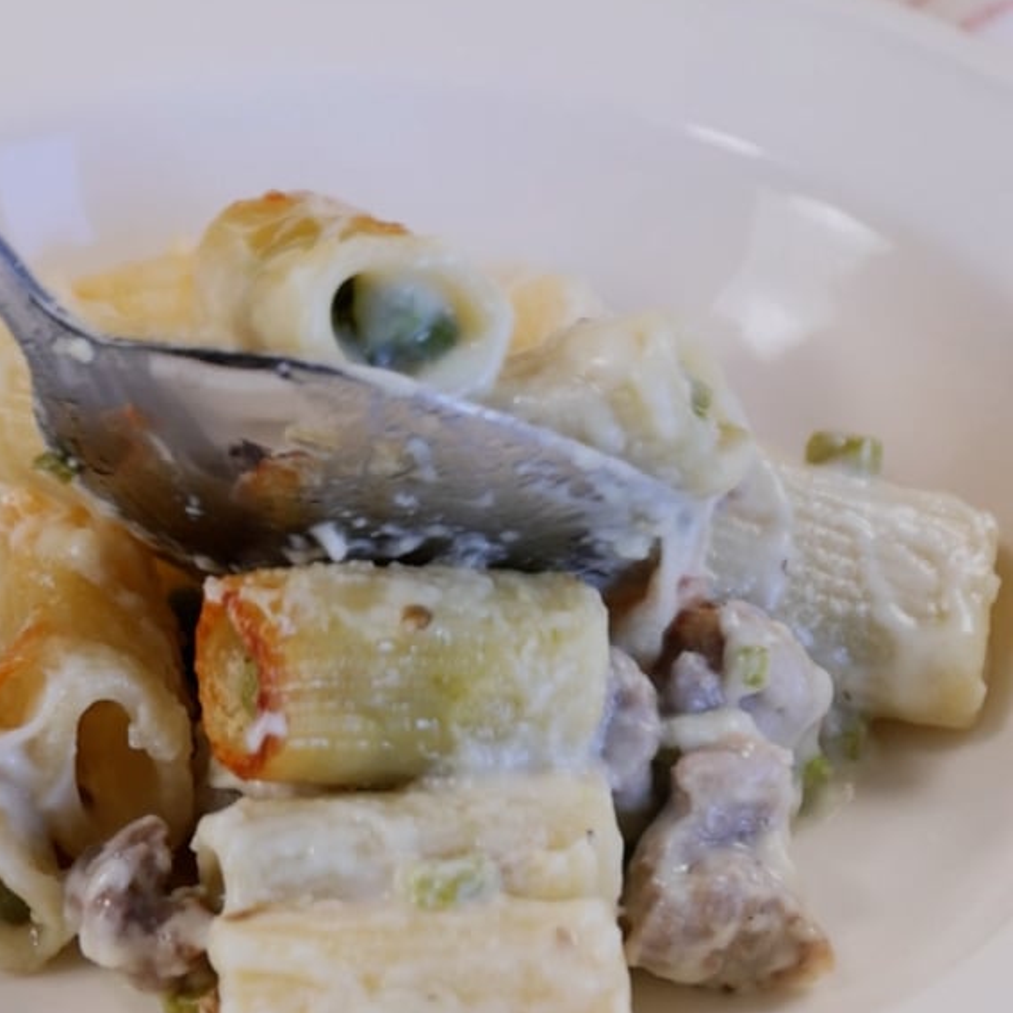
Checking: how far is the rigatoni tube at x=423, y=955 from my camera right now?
About 30.1 centimetres from the camera.
